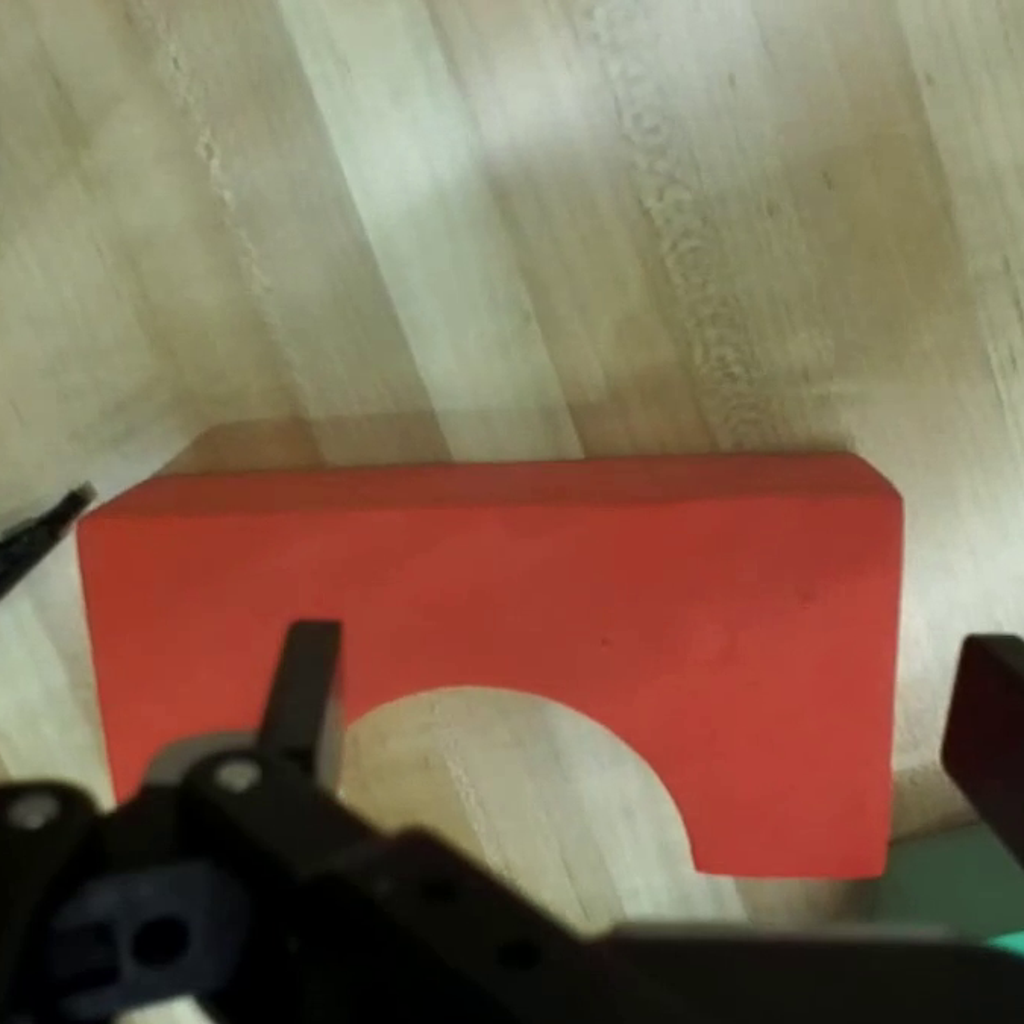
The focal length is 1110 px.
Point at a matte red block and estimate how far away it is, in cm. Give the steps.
Pixel: (566, 593)
Endpoints: (94, 667), (894, 667)
Size in pixels = 894 - 94 = 800 px
True size ≈ 15.1 cm
Depth = focal length * true size / size in pixels = 1110 * 15.1 / 800 = 21.0 cm
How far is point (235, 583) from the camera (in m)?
0.211
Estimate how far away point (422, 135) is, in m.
0.218
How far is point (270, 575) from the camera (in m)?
0.209
